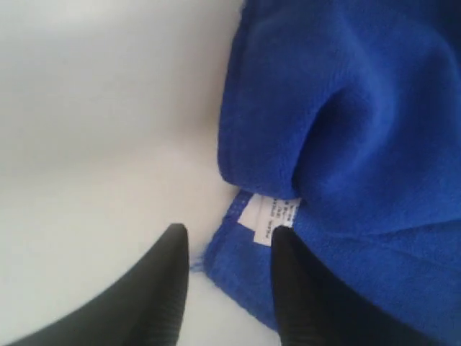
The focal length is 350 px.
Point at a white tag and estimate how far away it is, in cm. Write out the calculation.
Location: (264, 213)
Edges: (244, 209), (292, 225)
Span in pixels = sqrt((292 - 244)**2 + (225 - 209)**2) = 51 px
Physical span ~ 2.1 cm
Depth = focal length * physical span / span in pixels = 350 * 2.1 / 51 = 14.4 cm
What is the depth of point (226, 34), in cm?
15.0
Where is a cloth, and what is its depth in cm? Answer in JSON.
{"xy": [341, 108], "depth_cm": 14.2}
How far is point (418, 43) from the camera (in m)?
0.158
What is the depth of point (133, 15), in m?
0.148
